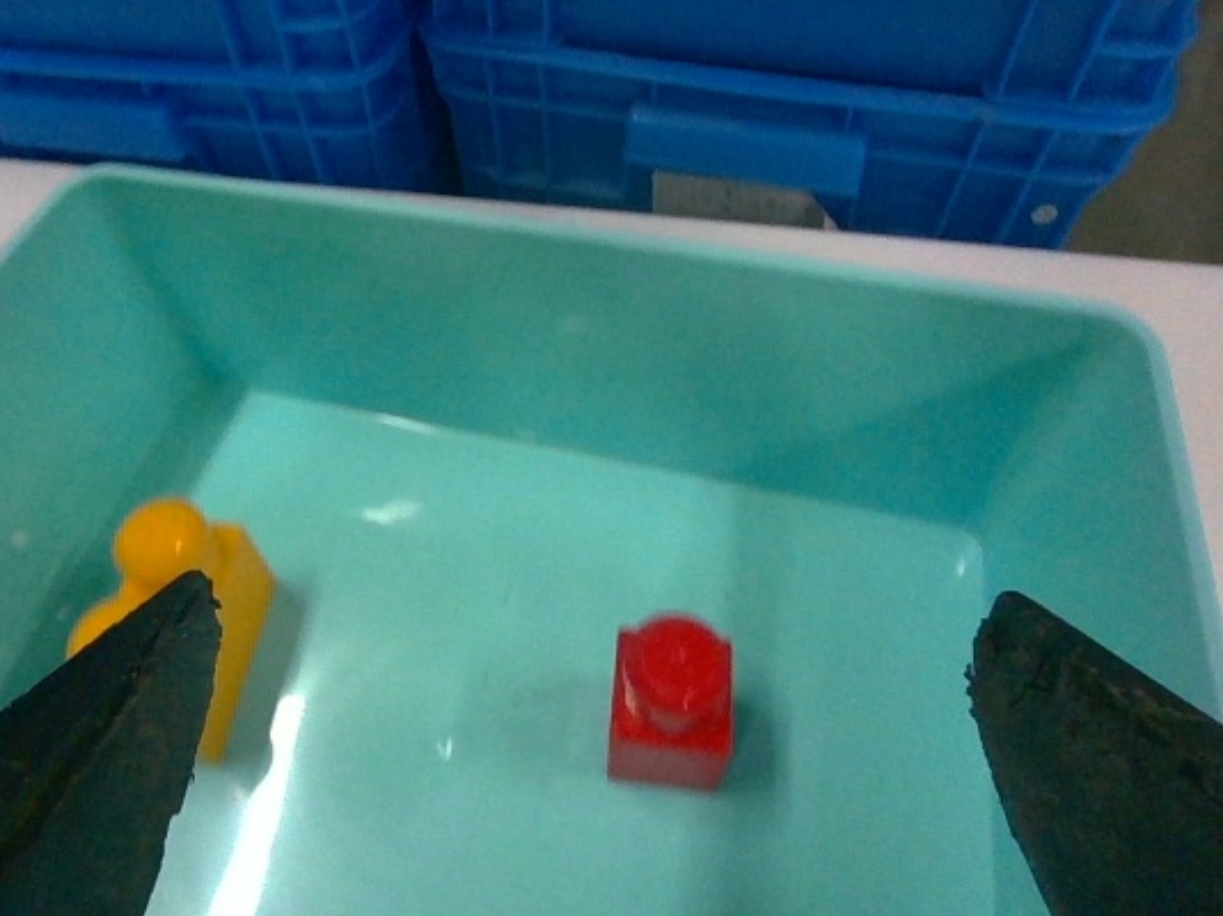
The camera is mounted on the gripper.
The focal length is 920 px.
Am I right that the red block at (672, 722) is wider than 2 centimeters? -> Yep
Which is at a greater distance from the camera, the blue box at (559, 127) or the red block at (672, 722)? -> The blue box
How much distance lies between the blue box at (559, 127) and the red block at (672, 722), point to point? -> About 29.5 centimeters
